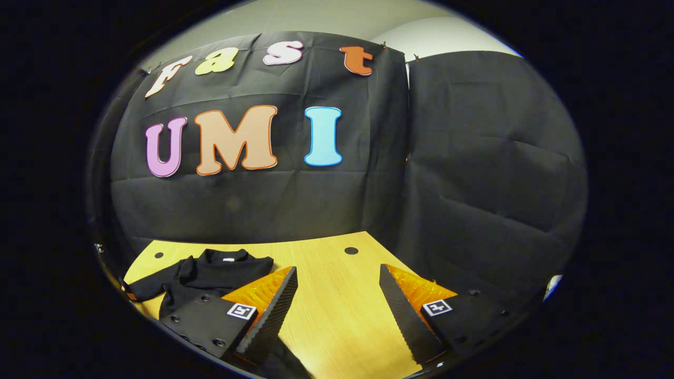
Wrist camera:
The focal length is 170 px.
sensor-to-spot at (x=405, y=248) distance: 975 millimeters
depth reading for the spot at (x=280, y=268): 504 millimeters
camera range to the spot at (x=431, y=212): 803 millimeters
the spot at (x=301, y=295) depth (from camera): 381 millimeters
